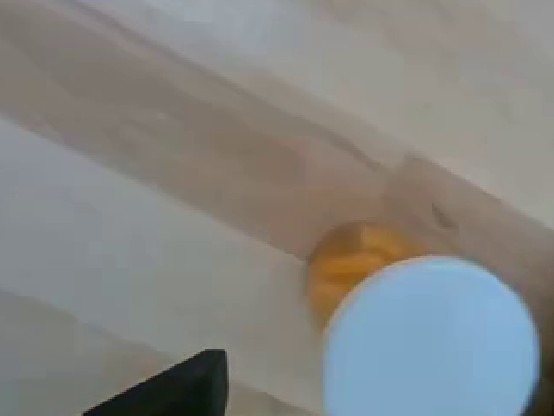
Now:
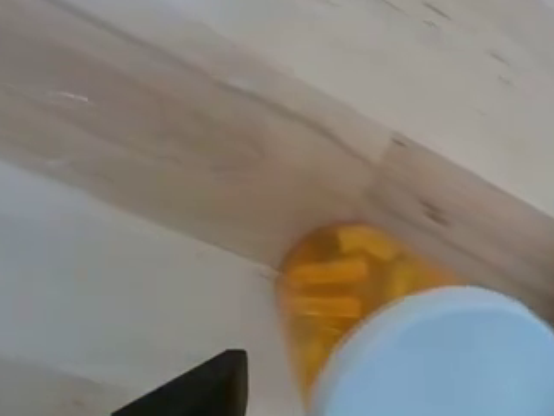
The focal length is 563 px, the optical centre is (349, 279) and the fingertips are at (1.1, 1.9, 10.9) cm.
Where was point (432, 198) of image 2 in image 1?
[441, 206]
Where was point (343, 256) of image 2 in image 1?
[363, 252]
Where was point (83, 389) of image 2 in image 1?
[140, 352]
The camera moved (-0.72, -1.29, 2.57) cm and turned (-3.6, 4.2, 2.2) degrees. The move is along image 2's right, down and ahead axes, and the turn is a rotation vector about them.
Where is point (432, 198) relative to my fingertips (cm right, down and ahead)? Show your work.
Same point in image 1: (441, 206)
Lens distortion: small
Without the rotation = (441, 206) rotated by (3.6, -4.2, -2.2) degrees = (396, 168)
Shift in x = 396 - 432 = -36 px
Pixels from centre = 396 - 349 = 47 px
Depth = (focal length × move right - pixels from centre × move ahead) / shift = (563 × (-0.72) - 47 × 2.57) / (-36) = (-405.36 - 120.79) / (-36) = -526.15 / (-36) = 14.6 cm
Right of the camera = (x - centre x) × depth / focal length = (432 - 349) × 14.6 / 563 = 2.2 cm
Down from the camera = (y - centre y) × depth / focal length = (198 - 279) × 14.6 / 563 = -2.1 cm
Offset = (right, down, depth) - fingertips = (2.2, -2.1, 14.6) - (1.1, 1.9, 10.9) = (1.1, -4.0, 3.7) cm
Between the fingers? no
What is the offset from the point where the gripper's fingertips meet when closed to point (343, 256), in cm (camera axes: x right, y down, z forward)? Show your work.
Same point in image 1: (363, 252)
Lens distortion: small
Without the rotation = (363, 252) rotated by (3.6, -4.2, -2.2) degrees = (320, 217)
Shift in y = 217 - 256 = -39 px
Pixels from centre = 217 - 279 = -62 px
Depth = (focal length × move down - pixels from centre × move ahead) / shift = (563 × (-1.29) - (-62) × 2.57) / (-39) = (-726.27 - (-159.34)) / (-39) = -566.93 / (-39) = 14.5 cm
Right of the camera = (x - centre x) × depth / focal length = (343 - 349) × 14.5 / 563 = -0.2 cm
Down from the camera = (y - centre y) × depth / focal length = (256 - 279) × 14.5 / 563 = -0.6 cm
Offset = (right, down, depth) - fingertips = (-0.2, -0.6, 14.5) - (1.1, 1.9, 10.9) = (-1.3, -2.5, 3.6) cm
Between the fingers? no
